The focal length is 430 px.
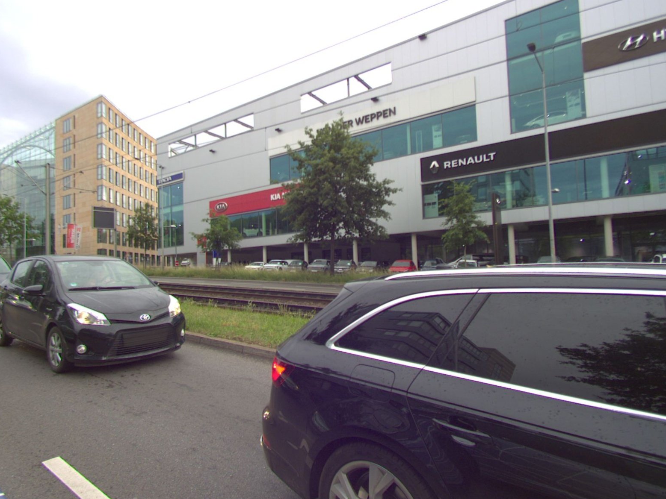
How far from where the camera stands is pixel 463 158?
35219 millimetres

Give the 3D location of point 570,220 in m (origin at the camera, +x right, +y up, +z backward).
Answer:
(20.01, 2.44, -37.93)

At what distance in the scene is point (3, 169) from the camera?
81.8ft

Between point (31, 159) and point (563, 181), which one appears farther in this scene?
point (563, 181)

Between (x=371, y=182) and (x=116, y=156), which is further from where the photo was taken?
(x=116, y=156)

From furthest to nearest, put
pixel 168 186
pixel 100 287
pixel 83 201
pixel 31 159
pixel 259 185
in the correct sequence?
pixel 83 201 → pixel 168 186 → pixel 259 185 → pixel 31 159 → pixel 100 287

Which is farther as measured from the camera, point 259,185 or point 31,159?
point 259,185

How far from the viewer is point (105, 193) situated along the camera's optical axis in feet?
226

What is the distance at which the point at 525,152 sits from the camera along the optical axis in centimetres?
3258

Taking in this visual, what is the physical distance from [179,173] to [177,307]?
5526 cm

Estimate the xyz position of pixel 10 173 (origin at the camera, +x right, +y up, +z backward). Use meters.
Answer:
(-20.25, 4.67, -25.30)

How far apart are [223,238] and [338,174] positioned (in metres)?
14.0

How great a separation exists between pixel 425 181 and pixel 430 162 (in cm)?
163

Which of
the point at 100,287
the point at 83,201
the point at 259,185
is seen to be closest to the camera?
the point at 100,287

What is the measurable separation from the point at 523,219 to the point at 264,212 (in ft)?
86.5

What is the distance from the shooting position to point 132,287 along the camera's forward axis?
6.00 metres

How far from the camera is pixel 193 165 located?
55.4 meters

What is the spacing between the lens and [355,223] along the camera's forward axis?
30.9 metres

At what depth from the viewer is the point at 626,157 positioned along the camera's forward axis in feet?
96.3

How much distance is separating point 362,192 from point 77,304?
2433 centimetres

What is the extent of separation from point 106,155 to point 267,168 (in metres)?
38.6

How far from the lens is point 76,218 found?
234ft

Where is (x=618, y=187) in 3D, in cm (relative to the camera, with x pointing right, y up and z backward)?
(1868, 398, -2966)
